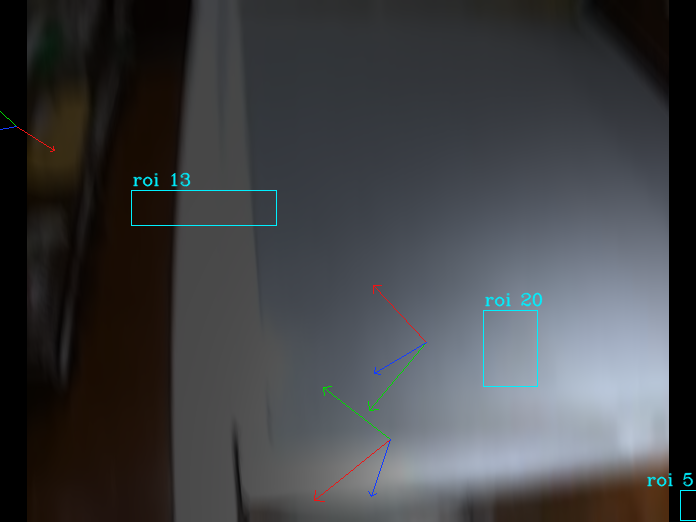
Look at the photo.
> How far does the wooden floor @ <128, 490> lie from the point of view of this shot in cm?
The depth is 84 cm.
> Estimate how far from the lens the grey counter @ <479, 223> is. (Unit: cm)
It's roughly 29 cm from the lens.
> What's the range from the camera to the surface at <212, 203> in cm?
About 25 cm from the camera.
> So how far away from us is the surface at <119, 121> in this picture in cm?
I'd estimate 143 cm.
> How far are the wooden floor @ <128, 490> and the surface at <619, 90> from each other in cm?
I'd say 86 cm.
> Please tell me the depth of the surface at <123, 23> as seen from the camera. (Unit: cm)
135 cm, roughly.
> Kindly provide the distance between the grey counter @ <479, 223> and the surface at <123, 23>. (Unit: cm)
Close to 137 cm.
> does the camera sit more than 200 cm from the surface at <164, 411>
nope
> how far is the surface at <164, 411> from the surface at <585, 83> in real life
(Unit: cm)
About 82 cm, straight-line.
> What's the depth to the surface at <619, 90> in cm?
Maybe 44 cm.
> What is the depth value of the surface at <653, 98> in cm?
Approximately 44 cm.
